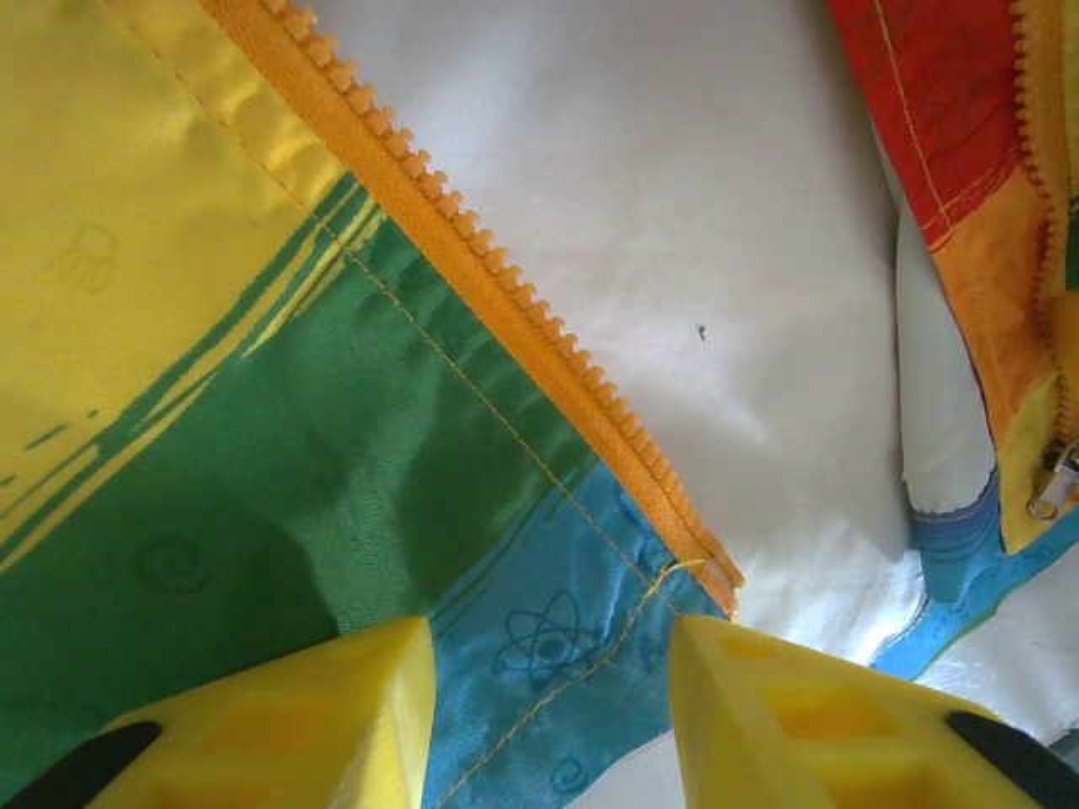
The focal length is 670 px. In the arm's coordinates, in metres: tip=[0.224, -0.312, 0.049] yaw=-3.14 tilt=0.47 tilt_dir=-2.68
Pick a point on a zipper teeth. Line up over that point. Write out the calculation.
Zipper teeth: at (432, 181)
Where the gripper would land: (511, 599)
Offset right in the image ≈ -0.008 m
Offset up in the image ≈ 0.065 m
Image right, in the arm's axes = (cos(yaw), sin(yaw)) = (cos(-3.14), sin(-3.14)) = (-1.000, -0.002)
Image up, in the arm's axes = (-sin(yaw), cos(yaw)) = (0.002, -1.000)
Move = offset right × image right + offset up × image up = -0.008 × (-1.000, -0.002) + 0.065 × (0.002, -1.000) = (0.008, -0.065) m
Target = tip + move = (0.224, -0.312) + (0.008, -0.065) = (0.232, -0.377) m
Distance to move = √(0.008² + (-0.065)²) = 0.065 m
Lined up before moving (within 0.02 m)? 0.065 ≥ 0.02, so no
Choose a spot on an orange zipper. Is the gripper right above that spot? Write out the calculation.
Orange zipper: at (275, 34)
Where the gripper would land: (511, 599)
Offset right in the image ≈ -0.027 m
Offset up in the image ≈ 0.082 m
Image right, in the arm's axes = (cos(yaw), sin(yaw)) = (cos(-3.14), sin(-3.14)) = (-1.000, -0.002)
Image up, in the arm's axes = (-sin(yaw), cos(yaw)) = (0.002, -1.000)
Move = offset right × image right + offset up × image up = -0.027 × (-1.000, -0.002) + 0.082 × (0.002, -1.000) = (0.027, -0.082) m
Target = tip + move = (0.224, -0.312) + (0.027, -0.082) = (0.251, -0.394) m
Distance to move = √(0.027² + (-0.082)²) = 0.086 m
Lined up (within 0.02 m)? 0.086 ≥ 0.02, so no
